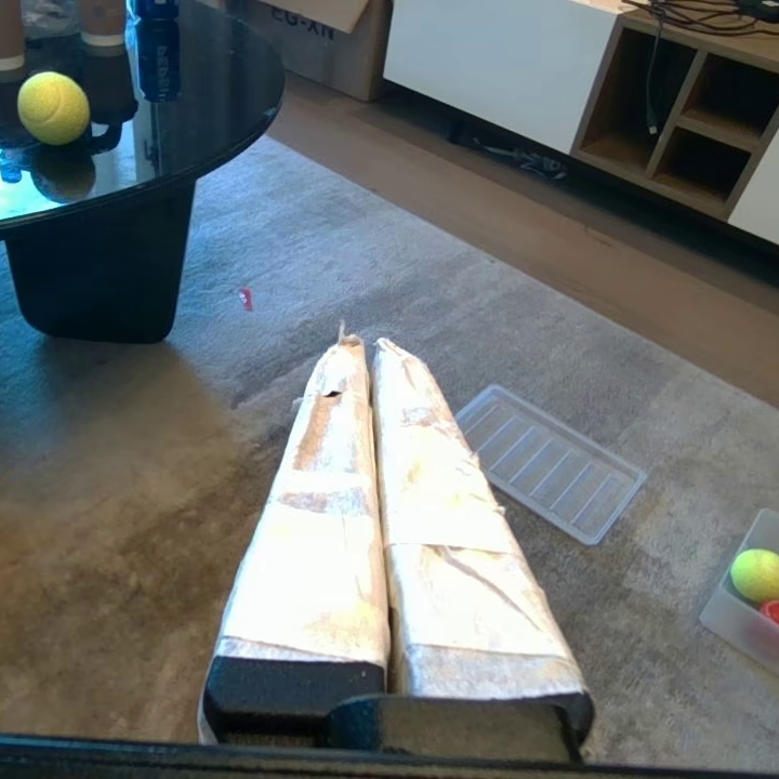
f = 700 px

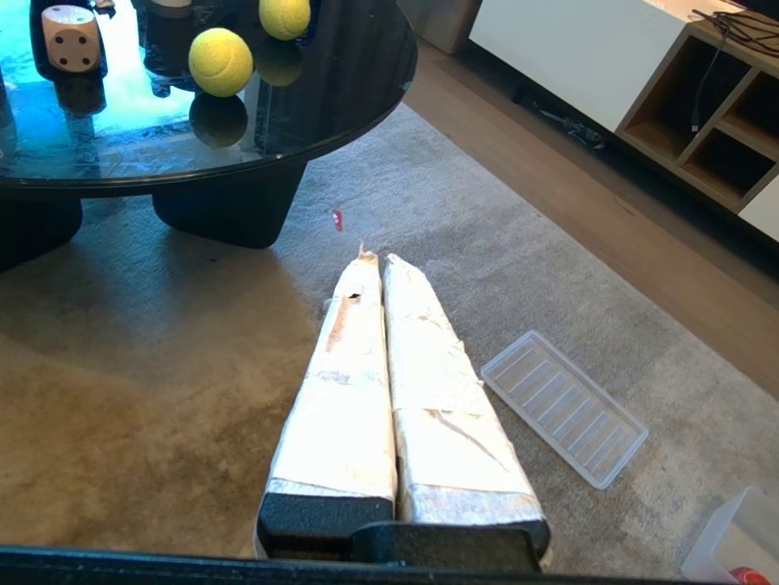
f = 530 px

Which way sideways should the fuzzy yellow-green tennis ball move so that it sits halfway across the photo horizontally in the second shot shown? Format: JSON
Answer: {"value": "right"}
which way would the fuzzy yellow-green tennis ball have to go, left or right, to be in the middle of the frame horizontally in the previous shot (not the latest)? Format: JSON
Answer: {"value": "right"}
